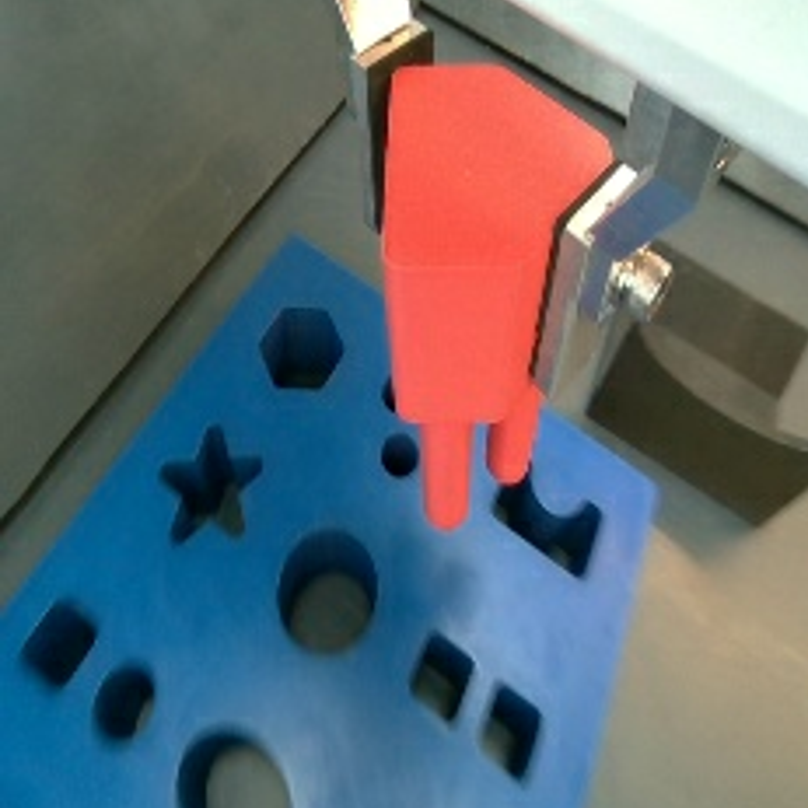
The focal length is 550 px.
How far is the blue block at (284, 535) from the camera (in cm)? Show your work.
Physical span ~ 26.5 cm
Edge pixels: (64, 535), (645, 535)
Span in the image = 645 - 64 = 581 px
Distance from the camera = focal length * physical span / span in the image = 550 * 26.5 / 581 = 25.1 cm
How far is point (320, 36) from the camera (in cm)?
42.6
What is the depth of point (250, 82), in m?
0.377
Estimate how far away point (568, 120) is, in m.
0.132
